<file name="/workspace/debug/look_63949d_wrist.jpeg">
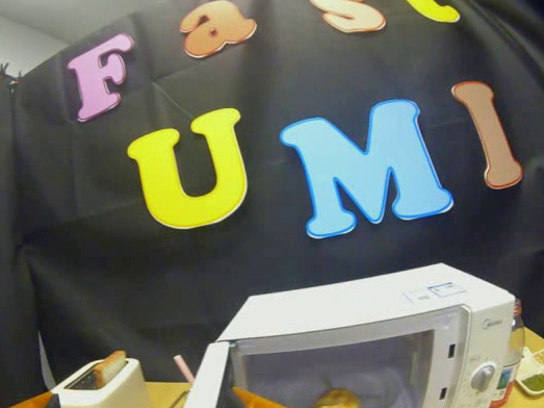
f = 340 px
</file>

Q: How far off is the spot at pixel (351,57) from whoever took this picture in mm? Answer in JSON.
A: {"value_mm": 792}
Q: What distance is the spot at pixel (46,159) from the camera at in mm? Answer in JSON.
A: {"value_mm": 890}
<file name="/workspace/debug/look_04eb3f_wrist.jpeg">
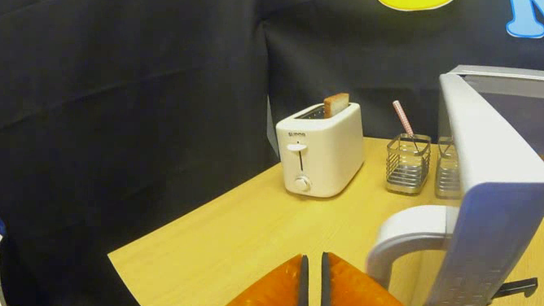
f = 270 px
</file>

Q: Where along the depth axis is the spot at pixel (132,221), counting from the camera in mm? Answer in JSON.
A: {"value_mm": 737}
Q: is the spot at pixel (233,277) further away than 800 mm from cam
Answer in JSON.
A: {"value": false}
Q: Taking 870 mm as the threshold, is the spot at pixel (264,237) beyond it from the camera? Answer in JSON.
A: {"value": false}
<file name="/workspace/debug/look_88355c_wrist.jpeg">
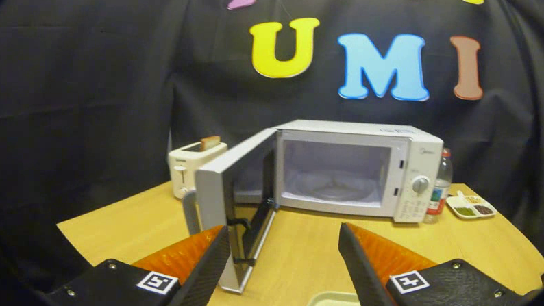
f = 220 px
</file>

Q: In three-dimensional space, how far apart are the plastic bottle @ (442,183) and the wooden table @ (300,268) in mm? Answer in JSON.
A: {"value_mm": 374}
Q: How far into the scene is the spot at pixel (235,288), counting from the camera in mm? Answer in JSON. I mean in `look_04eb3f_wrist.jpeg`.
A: {"value_mm": 320}
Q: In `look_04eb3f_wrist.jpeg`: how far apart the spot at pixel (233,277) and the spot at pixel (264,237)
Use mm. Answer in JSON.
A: {"value_mm": 103}
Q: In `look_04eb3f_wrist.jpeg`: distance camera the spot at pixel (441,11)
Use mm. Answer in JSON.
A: {"value_mm": 514}
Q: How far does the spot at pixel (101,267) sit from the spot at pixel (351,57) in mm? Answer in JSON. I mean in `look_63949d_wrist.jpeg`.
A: {"value_mm": 934}
